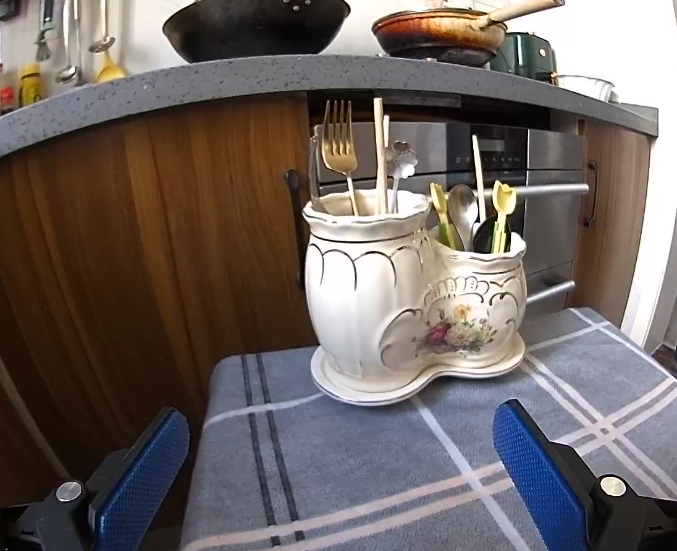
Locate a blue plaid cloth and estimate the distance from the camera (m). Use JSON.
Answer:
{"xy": [373, 512], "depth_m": 0.193}

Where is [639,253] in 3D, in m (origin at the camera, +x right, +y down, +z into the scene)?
(0.929, -0.088, 0.910)

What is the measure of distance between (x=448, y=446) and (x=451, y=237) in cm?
16.3

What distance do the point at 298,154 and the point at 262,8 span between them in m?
0.287

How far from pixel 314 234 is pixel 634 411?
0.294 metres

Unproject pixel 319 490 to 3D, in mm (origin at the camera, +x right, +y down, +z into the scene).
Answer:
(-12, 134, 211)

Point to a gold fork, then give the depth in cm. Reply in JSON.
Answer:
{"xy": [340, 141], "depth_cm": 28.5}

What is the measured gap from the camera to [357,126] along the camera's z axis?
45.2cm

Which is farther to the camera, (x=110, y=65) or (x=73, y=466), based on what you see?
(x=110, y=65)

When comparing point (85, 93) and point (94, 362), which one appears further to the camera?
point (94, 362)

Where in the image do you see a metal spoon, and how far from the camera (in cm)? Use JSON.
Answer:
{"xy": [462, 209], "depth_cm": 30.2}

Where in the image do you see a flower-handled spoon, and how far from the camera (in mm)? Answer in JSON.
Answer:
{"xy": [401, 159], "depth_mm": 268}

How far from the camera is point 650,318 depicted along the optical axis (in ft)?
2.956

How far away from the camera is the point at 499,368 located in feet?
0.916

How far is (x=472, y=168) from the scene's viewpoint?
1.796 feet

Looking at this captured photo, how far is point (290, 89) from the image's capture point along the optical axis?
0.378 m

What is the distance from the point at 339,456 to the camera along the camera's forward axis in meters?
0.238

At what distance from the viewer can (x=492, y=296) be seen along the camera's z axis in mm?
250

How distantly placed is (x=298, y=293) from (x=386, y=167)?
25.8 centimetres

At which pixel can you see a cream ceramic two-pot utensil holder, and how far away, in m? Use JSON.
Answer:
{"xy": [404, 295], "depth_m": 0.232}

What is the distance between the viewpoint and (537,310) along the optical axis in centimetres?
72.8

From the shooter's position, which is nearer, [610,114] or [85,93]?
[85,93]
